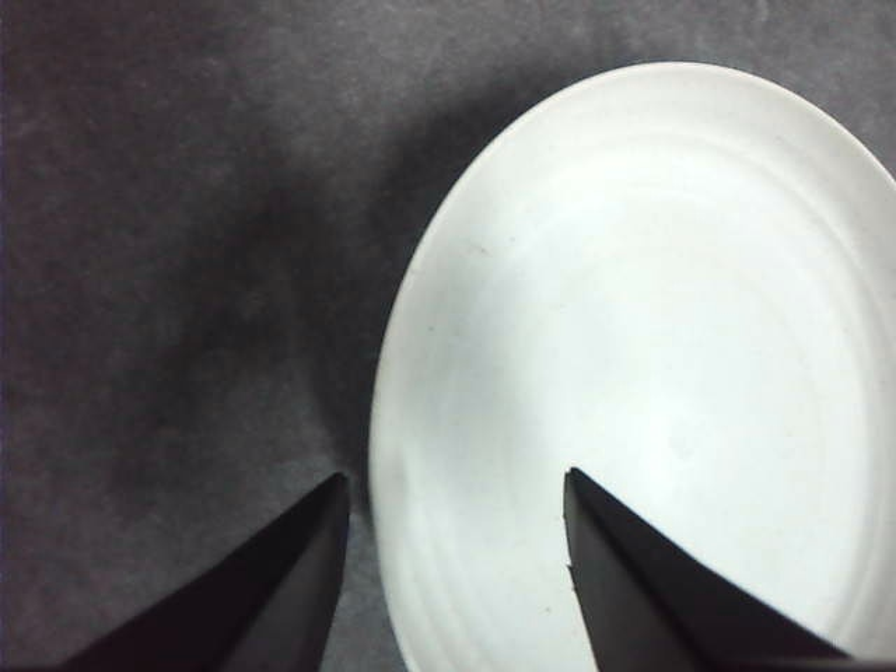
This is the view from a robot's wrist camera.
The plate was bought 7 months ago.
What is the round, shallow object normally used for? Serving food
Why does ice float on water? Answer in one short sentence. Ice floats because it is less dense than liquid water.
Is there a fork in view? No, there is no fork in view.
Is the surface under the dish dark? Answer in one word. Yes
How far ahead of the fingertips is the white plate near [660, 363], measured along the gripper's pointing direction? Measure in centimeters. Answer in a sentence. The approach depth from the fingertips to the white plate near [660, 363] is about 7.4 cm.
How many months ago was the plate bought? 7 months ago
